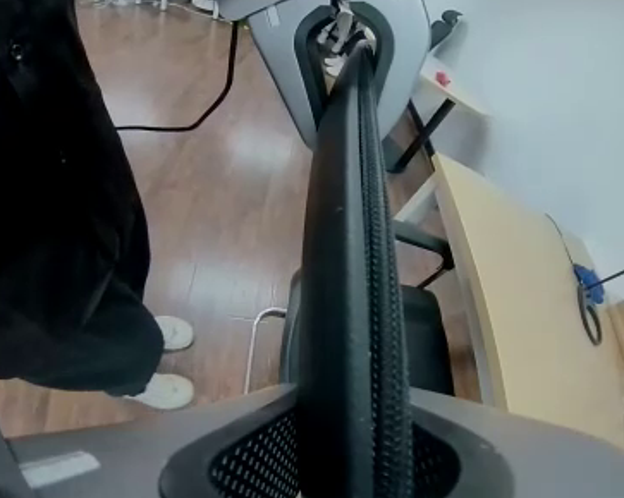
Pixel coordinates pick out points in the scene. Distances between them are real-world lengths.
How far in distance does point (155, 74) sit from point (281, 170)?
4.484 feet

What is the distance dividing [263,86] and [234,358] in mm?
2067

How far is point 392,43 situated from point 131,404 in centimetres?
112.7

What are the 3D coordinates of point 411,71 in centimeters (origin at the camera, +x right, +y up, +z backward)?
(5.0, 9.4, -11.5)

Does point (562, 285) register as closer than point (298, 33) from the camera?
No

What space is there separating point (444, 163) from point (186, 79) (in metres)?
2.041

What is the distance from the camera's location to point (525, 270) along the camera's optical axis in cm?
52.4

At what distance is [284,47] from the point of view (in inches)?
4.78

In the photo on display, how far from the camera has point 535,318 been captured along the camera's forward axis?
44.7 centimetres

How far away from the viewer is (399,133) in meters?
2.389

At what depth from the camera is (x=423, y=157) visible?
2333 mm

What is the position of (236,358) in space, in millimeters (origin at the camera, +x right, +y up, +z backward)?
(-297, -418, -948)

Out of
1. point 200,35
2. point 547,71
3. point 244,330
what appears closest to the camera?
point 244,330

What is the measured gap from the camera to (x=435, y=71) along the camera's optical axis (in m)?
1.360

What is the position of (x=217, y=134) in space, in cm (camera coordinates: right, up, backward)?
(-59.3, 70.4, -151.1)

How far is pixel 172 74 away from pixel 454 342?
2749 millimetres

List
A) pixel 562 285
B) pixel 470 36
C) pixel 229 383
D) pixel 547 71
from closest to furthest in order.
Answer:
pixel 562 285 < pixel 229 383 < pixel 547 71 < pixel 470 36

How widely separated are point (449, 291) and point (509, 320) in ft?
4.043

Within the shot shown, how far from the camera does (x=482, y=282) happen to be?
17.09 inches

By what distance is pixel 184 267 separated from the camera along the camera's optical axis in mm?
1058

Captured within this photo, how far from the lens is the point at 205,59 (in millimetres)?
1969

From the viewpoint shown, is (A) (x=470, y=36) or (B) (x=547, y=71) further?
(A) (x=470, y=36)
